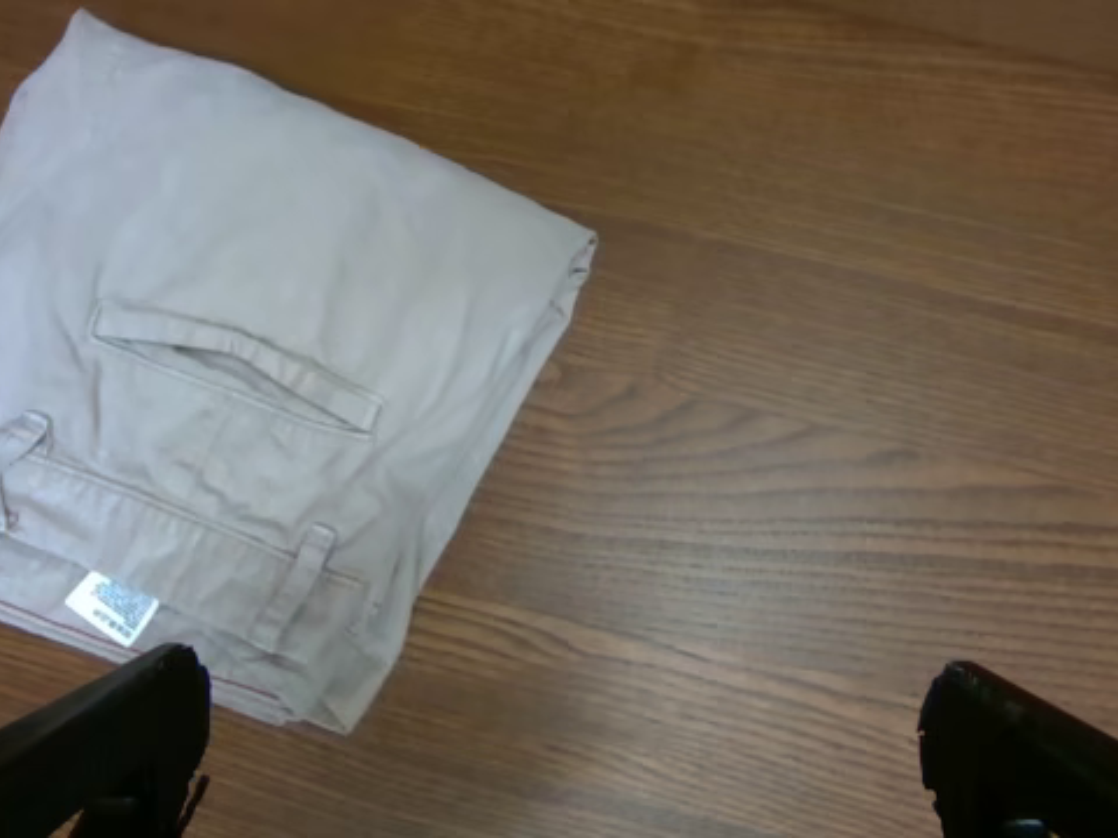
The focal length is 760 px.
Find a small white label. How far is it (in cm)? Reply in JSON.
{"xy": [105, 601], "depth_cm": 32.3}
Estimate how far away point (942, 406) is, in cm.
39.0
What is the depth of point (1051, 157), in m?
0.427
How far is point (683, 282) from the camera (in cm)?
40.0
